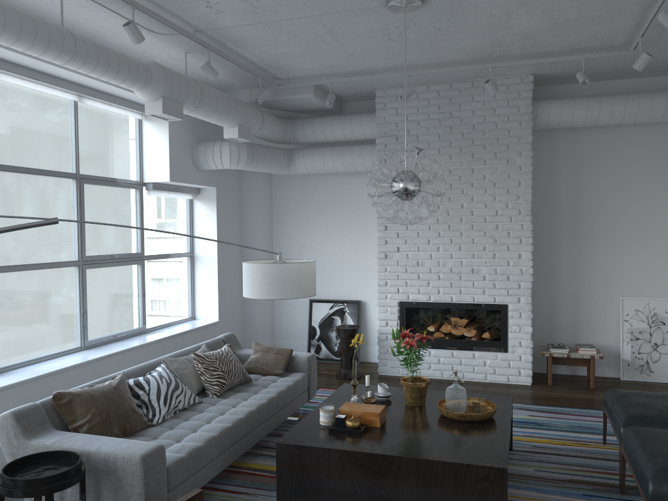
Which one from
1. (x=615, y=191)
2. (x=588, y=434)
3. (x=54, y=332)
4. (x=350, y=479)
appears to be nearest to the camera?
(x=350, y=479)

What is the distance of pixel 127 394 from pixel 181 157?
3078 mm

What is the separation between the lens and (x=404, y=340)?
3992 mm

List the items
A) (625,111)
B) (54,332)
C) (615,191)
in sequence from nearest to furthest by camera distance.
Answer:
(625,111), (615,191), (54,332)

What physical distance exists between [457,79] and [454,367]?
3086 mm

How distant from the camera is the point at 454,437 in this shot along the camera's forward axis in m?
3.44

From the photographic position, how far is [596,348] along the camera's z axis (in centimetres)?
638

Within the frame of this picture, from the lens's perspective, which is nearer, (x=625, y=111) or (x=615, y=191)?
(x=625, y=111)

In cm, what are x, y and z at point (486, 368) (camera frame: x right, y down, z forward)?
(163, 126, 617)

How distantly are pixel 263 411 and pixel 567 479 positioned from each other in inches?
82.4

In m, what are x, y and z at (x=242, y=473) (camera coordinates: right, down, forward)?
(-0.61, 1.50, 3.91)

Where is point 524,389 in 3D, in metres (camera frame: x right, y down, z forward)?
(1.94, 1.42, 5.88)

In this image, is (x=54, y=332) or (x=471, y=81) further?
(x=54, y=332)

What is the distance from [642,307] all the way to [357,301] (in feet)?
10.4

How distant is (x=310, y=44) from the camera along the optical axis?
16.1ft

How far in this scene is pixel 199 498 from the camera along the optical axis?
282 centimetres

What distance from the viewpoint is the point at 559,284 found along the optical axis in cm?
647

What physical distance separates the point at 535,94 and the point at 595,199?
1.34m

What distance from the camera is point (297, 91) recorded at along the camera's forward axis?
20.5 feet

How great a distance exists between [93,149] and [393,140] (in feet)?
68.7

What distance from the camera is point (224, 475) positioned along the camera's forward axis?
3868 mm

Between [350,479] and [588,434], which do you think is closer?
[350,479]

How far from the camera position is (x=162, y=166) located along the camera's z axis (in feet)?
19.4
